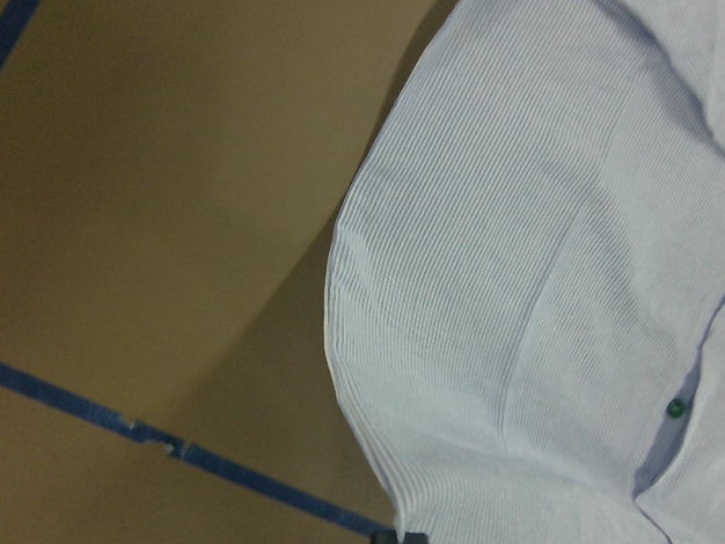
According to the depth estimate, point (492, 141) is 313 millimeters from the camera.
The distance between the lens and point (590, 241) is 340 millimeters.
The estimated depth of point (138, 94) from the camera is 262 millimeters.
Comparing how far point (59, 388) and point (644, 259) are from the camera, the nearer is point (59, 388).
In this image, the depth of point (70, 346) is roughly 260 millimeters.
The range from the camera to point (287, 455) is 298 millimeters.
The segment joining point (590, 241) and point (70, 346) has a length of 301 millimeters.
